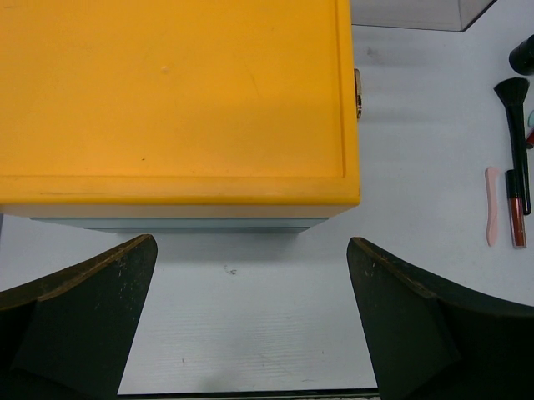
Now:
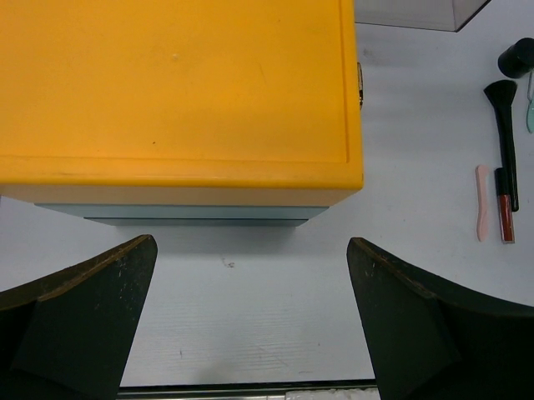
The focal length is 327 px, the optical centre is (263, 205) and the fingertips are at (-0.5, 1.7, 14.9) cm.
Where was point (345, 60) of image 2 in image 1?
[341, 68]
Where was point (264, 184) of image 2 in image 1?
[257, 201]
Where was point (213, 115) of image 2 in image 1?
[203, 129]
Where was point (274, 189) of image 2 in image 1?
[268, 205]
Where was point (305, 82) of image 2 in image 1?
[300, 93]
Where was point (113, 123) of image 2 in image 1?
[102, 139]
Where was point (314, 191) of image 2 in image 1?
[310, 206]
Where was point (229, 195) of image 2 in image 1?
[223, 210]
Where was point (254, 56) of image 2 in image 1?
[246, 66]
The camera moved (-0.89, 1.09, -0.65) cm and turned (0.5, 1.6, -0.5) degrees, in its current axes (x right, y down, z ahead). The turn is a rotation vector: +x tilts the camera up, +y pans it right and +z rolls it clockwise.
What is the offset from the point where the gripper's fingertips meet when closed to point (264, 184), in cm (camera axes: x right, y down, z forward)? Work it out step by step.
Same point in image 1: (257, 201)
Lens distortion: small
Corrected for the turn = (257, 201) rotated by (-0.5, -1.6, 0.5) degrees = (248, 204)
Shift in y = 204 - 184 = 20 px
Pixels from centre = 204 - 205 = -1 px
Depth = (focal length × move down - pixels from centre × move ahead) / shift = (327 × 1.09 - (-1) × (-0.65)) / 20 = (356.43 - 0.65) / 20 = 355.78 / 20 = 17.8 cm
Right of the camera = (x - centre x) × depth / focal length = (264 - 263) × 17.8 / 327 = 0.1 cm
Down from the camera = (y - centre y) × depth / focal length = (184 - 205) × 17.8 / 327 = -1.1 cm
Offset = (right, down, depth) - fingertips = (0.1, -1.1, 17.8) - (-0.5, 1.7, 14.9) = (0.6, -2.8, 2.9) cm
Between the fingers? no
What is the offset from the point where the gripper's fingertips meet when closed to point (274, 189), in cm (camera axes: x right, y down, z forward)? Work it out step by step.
Same point in image 1: (268, 205)
Lens distortion: small
Corrected for the turn = (268, 205) rotated by (-0.5, -1.6, 0.5) degrees = (259, 208)
Shift in y = 208 - 189 = 19 px
Pixels from centre = 208 - 205 = 3 px
Depth = (focal length × move down - pixels from centre × move ahead) / shift = (327 × 1.09 - 3 × (-0.65)) / 19 = (356.43 - (-1.95)) / 19 = 358.38 / 19 = 18.9 cm
Right of the camera = (x - centre x) × depth / focal length = (274 - 263) × 18.9 / 327 = 0.6 cm
Down from the camera = (y - centre y) × depth / focal length = (189 - 205) × 18.9 / 327 = -0.9 cm
Offset = (right, down, depth) - fingertips = (0.6, -0.9, 18.9) - (-0.5, 1.7, 14.9) = (1.1, -2.6, 4.0) cm
Between the fingers? no
